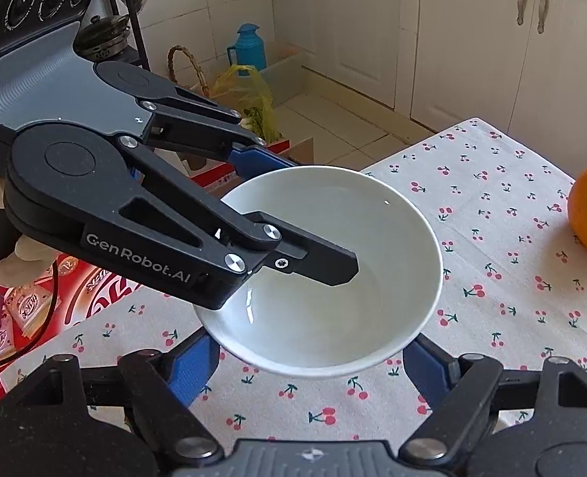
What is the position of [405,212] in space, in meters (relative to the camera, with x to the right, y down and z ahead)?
(0.047, -0.011, 0.161)

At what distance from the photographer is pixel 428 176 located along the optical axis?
379mm

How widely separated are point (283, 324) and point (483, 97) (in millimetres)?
1108

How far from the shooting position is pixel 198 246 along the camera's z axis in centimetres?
11.4

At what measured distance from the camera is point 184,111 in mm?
180

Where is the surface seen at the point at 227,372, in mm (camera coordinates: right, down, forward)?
(-46, 92, 256)

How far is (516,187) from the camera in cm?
35.9

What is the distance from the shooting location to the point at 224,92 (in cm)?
120.4

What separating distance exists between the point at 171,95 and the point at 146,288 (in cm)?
18.3

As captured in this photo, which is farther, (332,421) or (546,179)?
(546,179)

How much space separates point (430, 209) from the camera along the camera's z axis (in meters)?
0.35

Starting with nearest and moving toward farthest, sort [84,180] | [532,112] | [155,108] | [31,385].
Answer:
[31,385]
[84,180]
[155,108]
[532,112]

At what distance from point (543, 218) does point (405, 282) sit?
0.27 meters

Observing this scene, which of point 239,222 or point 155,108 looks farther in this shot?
point 155,108

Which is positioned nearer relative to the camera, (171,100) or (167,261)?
(167,261)

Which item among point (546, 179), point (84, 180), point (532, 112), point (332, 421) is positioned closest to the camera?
point (84, 180)

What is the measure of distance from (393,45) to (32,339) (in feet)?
4.26

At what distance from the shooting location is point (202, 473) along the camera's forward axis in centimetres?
4.9

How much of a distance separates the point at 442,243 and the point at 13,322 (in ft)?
1.89

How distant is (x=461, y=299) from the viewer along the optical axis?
278 millimetres

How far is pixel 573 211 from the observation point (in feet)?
0.97

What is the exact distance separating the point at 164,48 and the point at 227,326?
5.437 ft

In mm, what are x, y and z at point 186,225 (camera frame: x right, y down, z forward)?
(-32, -4, 115)
